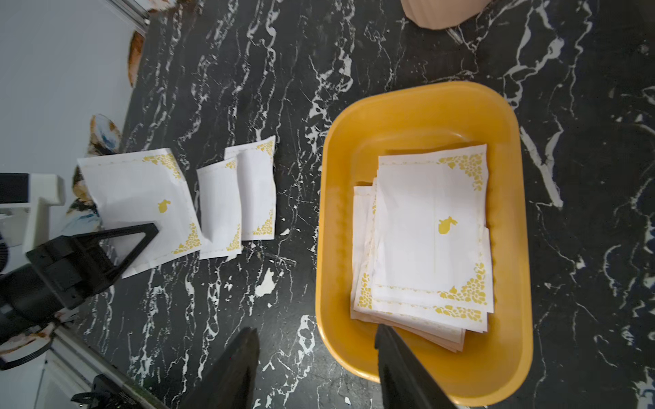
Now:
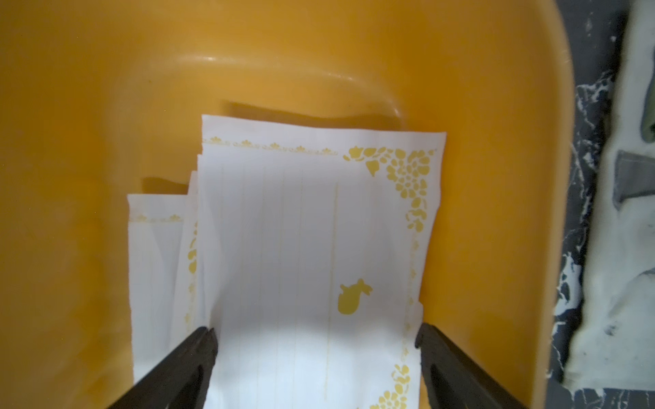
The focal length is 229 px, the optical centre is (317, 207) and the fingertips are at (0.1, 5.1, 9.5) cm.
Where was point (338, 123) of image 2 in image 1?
[434, 149]
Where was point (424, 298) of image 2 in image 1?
[488, 225]
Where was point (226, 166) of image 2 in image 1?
[387, 173]
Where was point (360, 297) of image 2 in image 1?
[450, 225]
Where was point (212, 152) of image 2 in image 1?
[381, 168]
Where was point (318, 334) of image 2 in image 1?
[429, 244]
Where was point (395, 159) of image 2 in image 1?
[462, 159]
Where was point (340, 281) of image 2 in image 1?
[438, 218]
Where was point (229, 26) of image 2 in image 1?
[388, 127]
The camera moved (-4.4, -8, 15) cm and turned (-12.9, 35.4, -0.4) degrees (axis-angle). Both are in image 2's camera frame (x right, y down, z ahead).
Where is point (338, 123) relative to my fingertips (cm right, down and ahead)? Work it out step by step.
In image 1: (434, 149)
Lens distortion: small
With the camera's turn undone = (434, 149) rotated by (12.9, -35.4, 0.4) degrees = (286, 98)
Shift in x = 286 - 338 = -52 px
Pixels from centre = 286 - 317 = -31 px
Depth = (focal length * move right - pixels from centre * move ahead) / shift = (229 * (-4.4) - (-31) * 15) / (-52) = (-1007.6 - (-465)) / (-52) = -542.6 / (-52) = 10.4 cm
Right of the camera: about 0.9 cm
Down from the camera: about -3.6 cm
Offset = (right, down, depth) - fingertips = (0.9, -3.6, 10.4) - (0.1, 5.1, 9.5) = (0.8, -8.7, 0.9) cm
Between the fingers? no
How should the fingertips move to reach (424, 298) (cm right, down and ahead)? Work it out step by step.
In image 1: (488, 225)
Lens distortion: small
With the camera's turn undone = (488, 225) rotated by (12.9, -35.4, 0.4) degrees = (323, 174)
Shift in y = 174 - 298 = -124 px
Pixels from centre = 174 - 207 = -33 px
Depth = (focal length * move down - pixels from centre * move ahead) / shift = (229 * (-8) - (-33) * 15) / (-124) = (-1832 - (-495)) / (-124) = -1337 / (-124) = 10.8 cm
Right of the camera: about 5.0 cm
Down from the camera: about 4.0 cm
Offset = (right, down, depth) - fingertips = (5.0, 4.0, 10.8) - (0.1, 5.1, 9.5) = (4.9, -1.1, 1.3) cm
Between the fingers? no
